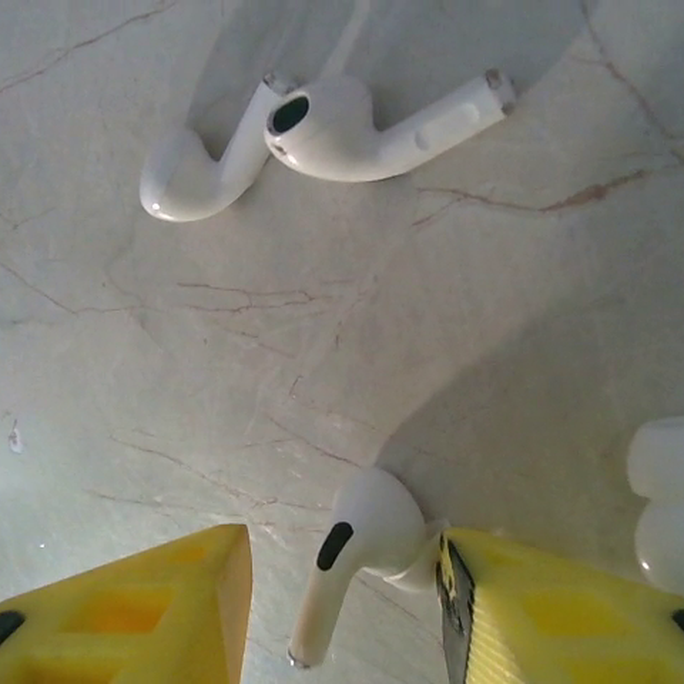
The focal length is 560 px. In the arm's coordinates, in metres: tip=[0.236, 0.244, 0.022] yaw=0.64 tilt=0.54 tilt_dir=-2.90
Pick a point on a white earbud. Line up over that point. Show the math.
White earbud: at (319, 131)
Going straight down, the gripper lands at: (345, 555)
Gap right in the image: about -0.001 m
Gap up in the image: about 0.066 m
Image right, in the arm's axes = (cos(yaw), sin(yaw)) = (cos(0.64), sin(0.64)) = (0.802, 0.597)
Image up, in the arm's axes = (-sin(yaw), cos(yaw)) = (-0.597, 0.802)
Move = gap right * image right + gap up * image up = -0.001 * (0.802, 0.597) + 0.066 * (-0.597, 0.802) = (-0.040, 0.052) m
Target = tip + move = (0.236, 0.244) + (-0.040, 0.052) = (0.196, 0.296) m
Distance to move = sqrt((-0.040)^2 + 0.052^2) = 0.066 m
Already lined up (within 0.02 m)? 0.066 >= 0.02, so no
